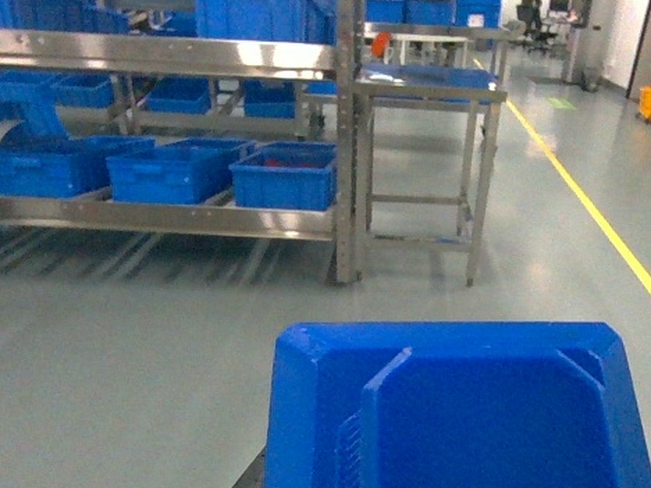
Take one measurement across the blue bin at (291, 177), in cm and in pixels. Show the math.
Real size ≈ 35.7 cm
Endpoints: (234, 177), (335, 177)
Size in the image = 335 − 234 = 101 px
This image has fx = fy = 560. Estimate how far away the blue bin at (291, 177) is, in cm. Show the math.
Distance = focal length × real size / size in the image = 560 × 35.7 / 101 = 197.9 cm
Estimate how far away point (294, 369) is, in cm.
6.6
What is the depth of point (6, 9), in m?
1.697
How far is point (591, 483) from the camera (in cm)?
6.3
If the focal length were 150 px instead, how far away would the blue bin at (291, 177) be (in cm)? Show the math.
Distance = focal length × real size / size in the image = 150 × 35.7 / 101 = 53.0 cm
